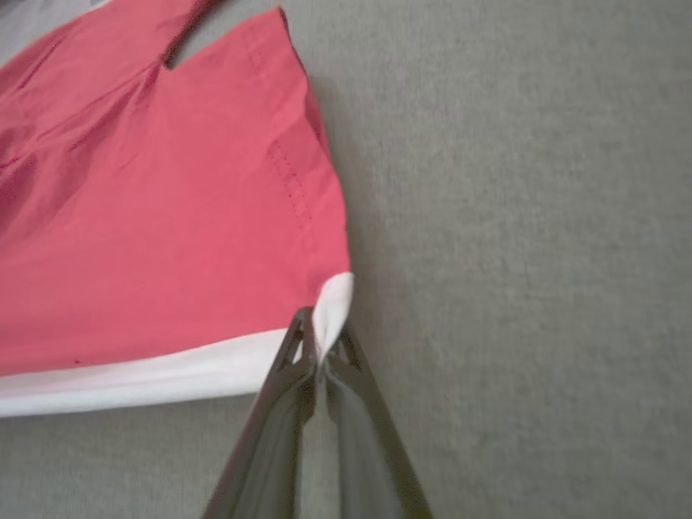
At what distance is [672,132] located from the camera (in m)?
0.138

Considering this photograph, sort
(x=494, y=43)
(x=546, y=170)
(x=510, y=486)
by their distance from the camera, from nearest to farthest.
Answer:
(x=510, y=486) → (x=546, y=170) → (x=494, y=43)

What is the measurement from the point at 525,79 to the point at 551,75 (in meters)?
0.010

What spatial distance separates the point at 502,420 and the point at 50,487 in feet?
0.590

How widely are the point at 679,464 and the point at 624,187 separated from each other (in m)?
0.090

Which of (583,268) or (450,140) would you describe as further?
(450,140)

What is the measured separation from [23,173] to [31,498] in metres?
0.175

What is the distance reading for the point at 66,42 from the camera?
0.816ft

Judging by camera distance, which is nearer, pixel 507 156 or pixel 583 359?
pixel 583 359

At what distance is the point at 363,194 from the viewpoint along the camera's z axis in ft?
0.477

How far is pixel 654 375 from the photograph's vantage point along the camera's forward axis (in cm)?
11.1

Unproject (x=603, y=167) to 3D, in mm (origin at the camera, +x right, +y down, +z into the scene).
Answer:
(93, -33, 136)

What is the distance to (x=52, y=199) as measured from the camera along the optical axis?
0.600 feet

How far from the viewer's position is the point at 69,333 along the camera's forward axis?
152 mm

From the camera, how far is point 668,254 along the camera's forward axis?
12.2 centimetres

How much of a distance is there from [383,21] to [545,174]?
0.110 meters

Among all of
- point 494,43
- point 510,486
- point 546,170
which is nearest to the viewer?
point 510,486

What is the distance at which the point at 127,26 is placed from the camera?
23.8 centimetres

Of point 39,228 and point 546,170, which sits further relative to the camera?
point 39,228

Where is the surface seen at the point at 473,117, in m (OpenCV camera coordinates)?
(0.051, -0.057, 0.152)

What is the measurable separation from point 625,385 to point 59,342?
0.224 metres

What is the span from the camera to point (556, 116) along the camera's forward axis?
147mm

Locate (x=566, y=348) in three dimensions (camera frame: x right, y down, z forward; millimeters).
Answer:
(71, 29, 116)
